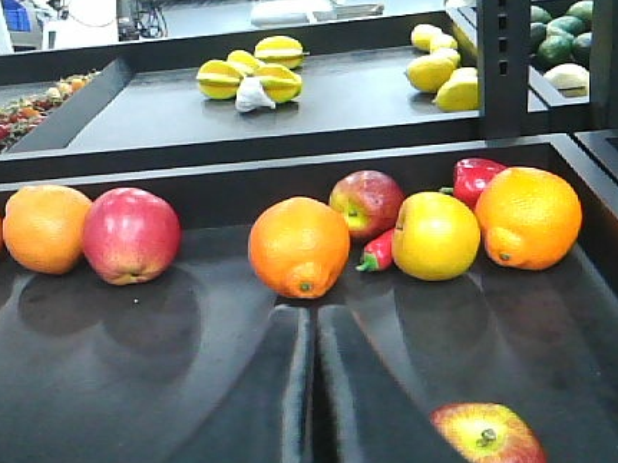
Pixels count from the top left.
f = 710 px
* **remaining fingertip advance to the dark red apple at x=493, y=449:** 20 cm
* **the dark red apple at x=493, y=449 left-right relation to gripper:** Right
* **vertical error from the gripper axis to the dark red apple at x=493, y=449, wrist view:** Down by 19 cm
